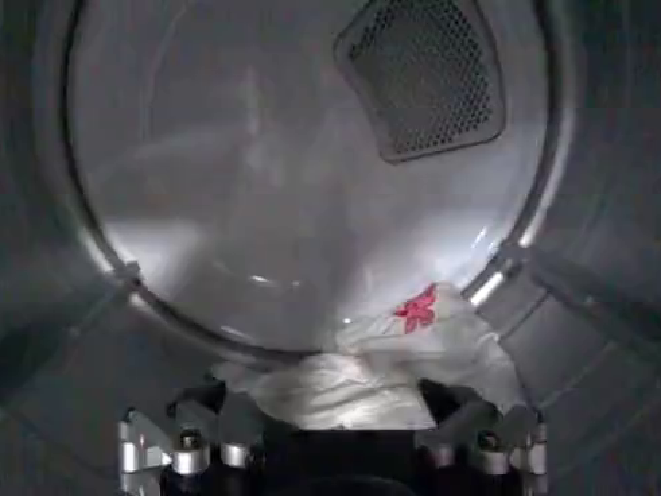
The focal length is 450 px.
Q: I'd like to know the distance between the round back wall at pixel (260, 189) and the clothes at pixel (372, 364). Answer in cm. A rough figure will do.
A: They're about 26 cm apart.
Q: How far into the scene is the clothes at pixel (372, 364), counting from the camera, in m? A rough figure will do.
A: Around 0.55 m.
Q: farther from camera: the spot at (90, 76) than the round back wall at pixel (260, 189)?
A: no
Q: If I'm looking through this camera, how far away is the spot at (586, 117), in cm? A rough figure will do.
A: I'd estimate 50 cm.
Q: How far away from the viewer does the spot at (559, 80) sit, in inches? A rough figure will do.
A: Depth: 20 in.
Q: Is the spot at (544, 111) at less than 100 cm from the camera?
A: yes
